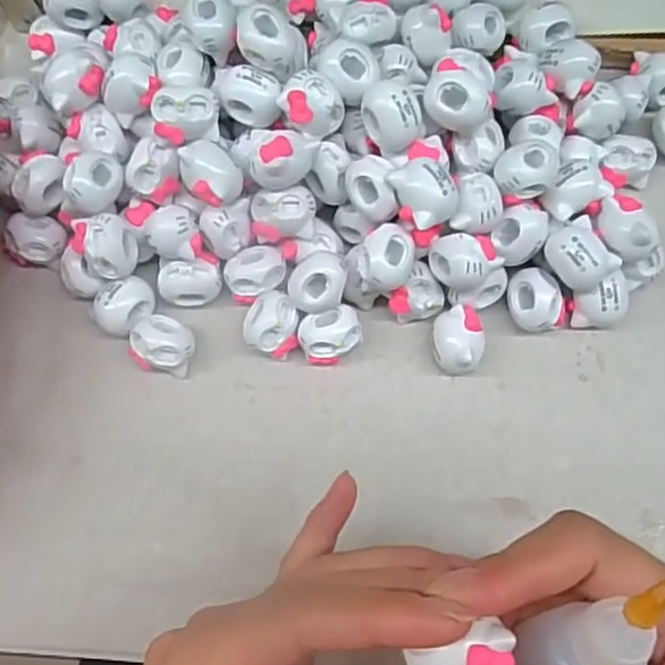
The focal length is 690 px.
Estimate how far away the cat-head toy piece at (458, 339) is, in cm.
27.9
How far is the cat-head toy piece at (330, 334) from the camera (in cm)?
28.1
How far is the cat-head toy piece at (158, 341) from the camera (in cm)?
28.1
